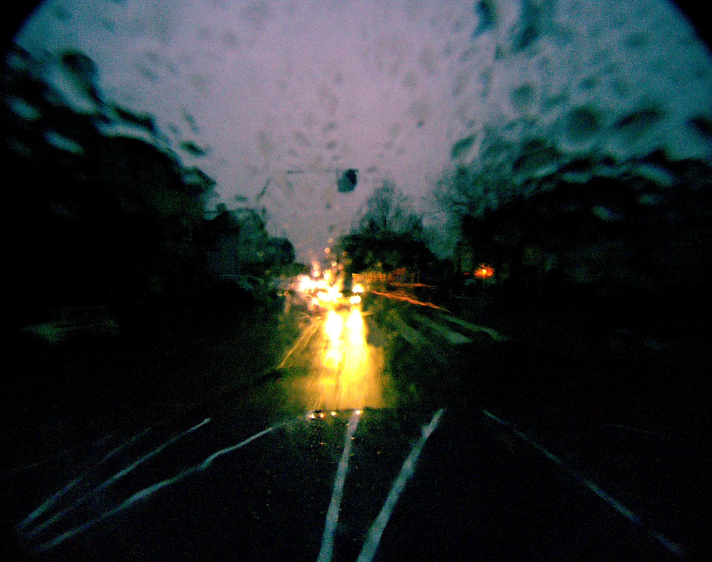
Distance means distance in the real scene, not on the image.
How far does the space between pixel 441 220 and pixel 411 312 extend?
4630 mm

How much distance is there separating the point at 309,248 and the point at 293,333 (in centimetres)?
420

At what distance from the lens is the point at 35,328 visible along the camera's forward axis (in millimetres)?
4490

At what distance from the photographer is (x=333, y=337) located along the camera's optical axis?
7478 mm

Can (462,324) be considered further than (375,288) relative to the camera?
No

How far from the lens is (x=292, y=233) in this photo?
34.4ft

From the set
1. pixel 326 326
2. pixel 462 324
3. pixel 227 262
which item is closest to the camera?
pixel 462 324

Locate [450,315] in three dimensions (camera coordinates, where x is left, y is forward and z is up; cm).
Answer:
(-384, 1026, -132)

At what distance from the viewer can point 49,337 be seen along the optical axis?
4654 millimetres

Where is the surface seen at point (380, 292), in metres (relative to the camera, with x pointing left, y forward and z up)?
(-2.38, 25.88, -0.85)

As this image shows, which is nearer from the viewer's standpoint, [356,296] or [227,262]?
[356,296]

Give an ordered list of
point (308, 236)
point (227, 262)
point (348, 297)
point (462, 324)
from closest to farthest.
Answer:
point (462, 324) → point (308, 236) → point (348, 297) → point (227, 262)

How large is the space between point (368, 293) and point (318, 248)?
1568cm

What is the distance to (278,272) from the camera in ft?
129

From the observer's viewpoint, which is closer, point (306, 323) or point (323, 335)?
point (323, 335)

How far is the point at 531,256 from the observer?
3134 centimetres

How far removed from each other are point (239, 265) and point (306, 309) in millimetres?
12859

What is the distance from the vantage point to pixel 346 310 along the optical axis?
50.6ft

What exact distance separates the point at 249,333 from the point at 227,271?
18647 mm

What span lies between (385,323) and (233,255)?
19921mm

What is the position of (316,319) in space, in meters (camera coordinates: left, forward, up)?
(1.77, 10.75, -1.54)

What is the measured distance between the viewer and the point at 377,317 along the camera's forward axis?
10444 millimetres

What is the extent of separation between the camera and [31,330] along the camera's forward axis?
447 cm
